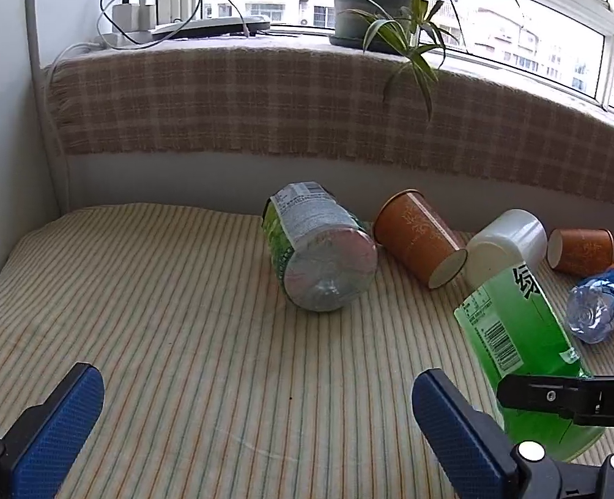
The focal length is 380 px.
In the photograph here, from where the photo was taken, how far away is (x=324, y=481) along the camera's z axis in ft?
0.62

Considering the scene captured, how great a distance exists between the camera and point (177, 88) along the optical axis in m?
0.39

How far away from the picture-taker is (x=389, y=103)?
41.4 centimetres

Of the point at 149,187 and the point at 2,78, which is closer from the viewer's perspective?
the point at 2,78

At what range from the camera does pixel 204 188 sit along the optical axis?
1.533 feet

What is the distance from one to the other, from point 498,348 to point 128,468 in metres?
0.23

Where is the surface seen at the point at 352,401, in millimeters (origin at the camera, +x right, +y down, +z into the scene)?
(33, 103, 242)

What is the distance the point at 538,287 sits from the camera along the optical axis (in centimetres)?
18.8

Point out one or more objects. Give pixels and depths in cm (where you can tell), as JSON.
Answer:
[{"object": "clear labelled cup", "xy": [318, 256]}, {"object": "checked ledge", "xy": [315, 115], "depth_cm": 42.2}, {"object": "plastic bottle", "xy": [602, 302]}, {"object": "white cup", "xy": [507, 250], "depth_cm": 31.6}]

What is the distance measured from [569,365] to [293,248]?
0.20m

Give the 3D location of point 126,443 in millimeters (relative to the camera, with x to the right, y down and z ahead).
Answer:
(-108, 120, 190)

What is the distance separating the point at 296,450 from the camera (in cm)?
20.6

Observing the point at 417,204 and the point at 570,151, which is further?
the point at 570,151

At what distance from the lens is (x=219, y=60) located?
0.38 m

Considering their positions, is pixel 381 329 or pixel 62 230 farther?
pixel 62 230

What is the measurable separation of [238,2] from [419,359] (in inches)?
44.45

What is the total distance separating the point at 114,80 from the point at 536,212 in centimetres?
60.9

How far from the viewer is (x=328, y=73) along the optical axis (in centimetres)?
39.5
